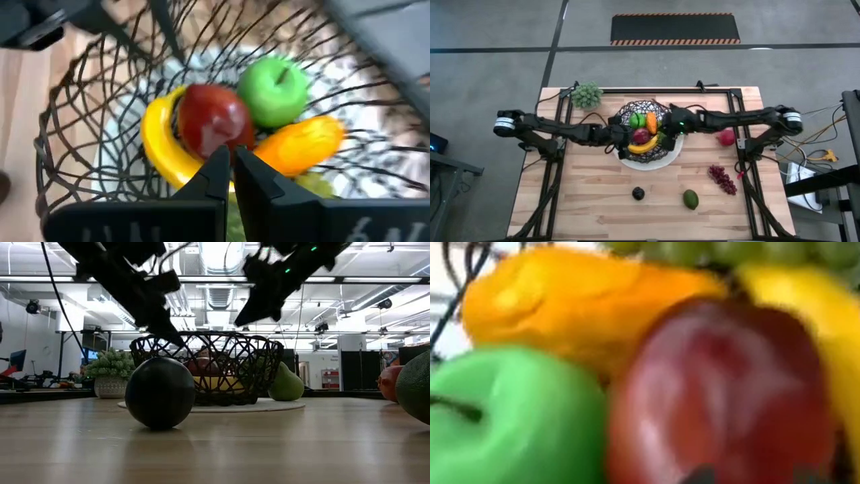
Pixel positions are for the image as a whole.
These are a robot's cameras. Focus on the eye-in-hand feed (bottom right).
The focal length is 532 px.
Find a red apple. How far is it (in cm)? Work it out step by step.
Position in the image: (726, 424)
Edge pixels: (620, 378), (814, 470)
Span in the image = sqrt((814 - 620)^2 + (470 - 378)^2) = 215 px
True span: about 6.7 cm
Distance = focal length * true span / span in the image = 532 * 6.7 / 215 = 16.6 cm
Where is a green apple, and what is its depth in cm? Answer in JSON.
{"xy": [498, 465], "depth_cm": 16.7}
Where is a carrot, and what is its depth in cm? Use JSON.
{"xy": [579, 303], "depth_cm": 20.4}
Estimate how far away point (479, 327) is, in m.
0.213
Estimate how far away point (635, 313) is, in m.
0.205
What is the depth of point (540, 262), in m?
0.212
